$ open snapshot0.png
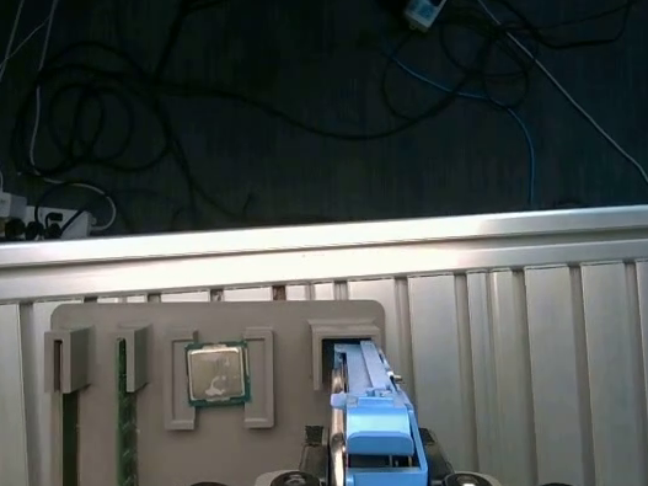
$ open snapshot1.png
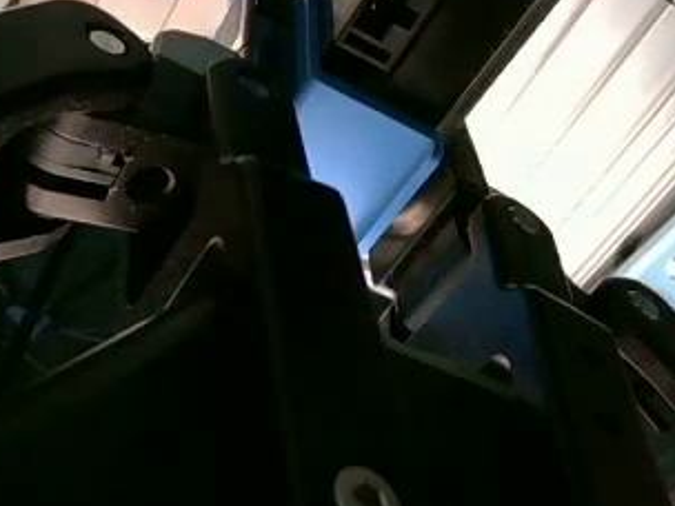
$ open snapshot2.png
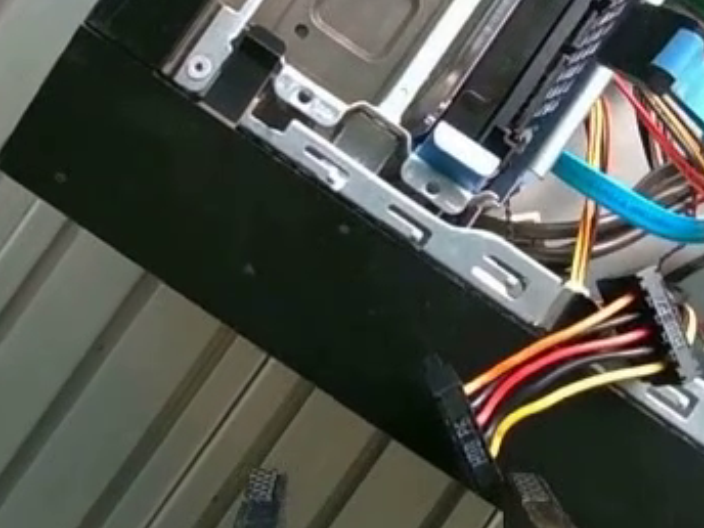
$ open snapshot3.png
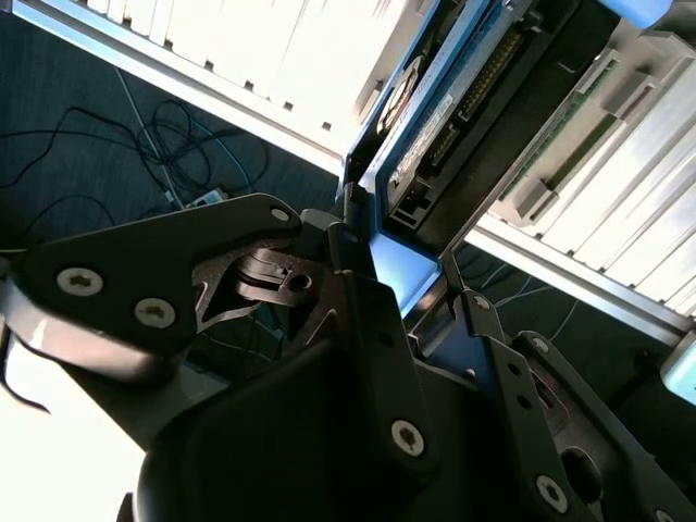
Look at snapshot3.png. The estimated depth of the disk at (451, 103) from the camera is 12cm.
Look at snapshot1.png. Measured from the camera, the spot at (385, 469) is 7cm away.
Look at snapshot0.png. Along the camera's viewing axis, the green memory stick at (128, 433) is 29cm out.
